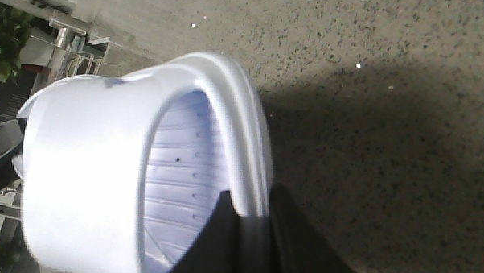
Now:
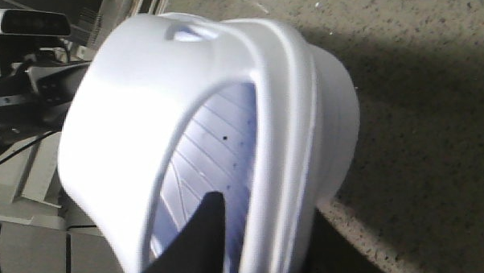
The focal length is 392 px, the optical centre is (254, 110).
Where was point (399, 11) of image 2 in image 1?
[278, 47]
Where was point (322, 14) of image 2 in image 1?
hidden
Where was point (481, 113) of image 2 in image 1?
[335, 108]
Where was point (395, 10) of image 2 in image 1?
[276, 47]
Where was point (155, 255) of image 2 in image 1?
on the gripper
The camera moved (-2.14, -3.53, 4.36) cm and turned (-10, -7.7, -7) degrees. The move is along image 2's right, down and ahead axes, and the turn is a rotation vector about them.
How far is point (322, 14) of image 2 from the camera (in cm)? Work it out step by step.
In image 1: hidden, so can't triangulate
Estimated depth: about 31.2 cm
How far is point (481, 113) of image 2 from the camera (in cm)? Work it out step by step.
In image 1: (335, 108)
Lens distortion: small
With the camera's turn undone = (335, 108) rotated by (10, 7.7, 7) degrees = (397, 51)
Parallax in x = 397 - 481 = -84 px
Pixels from centre = 397 - 254 = 143 px
Depth = (focal length * move right - pixels from centre * move ahead) / parallax = (392 * (-2.14) - 143 * 4.36) / (-84) = (-838.88 - 623.48) / (-84) = -1462.36 / (-84) = 17.4 cm
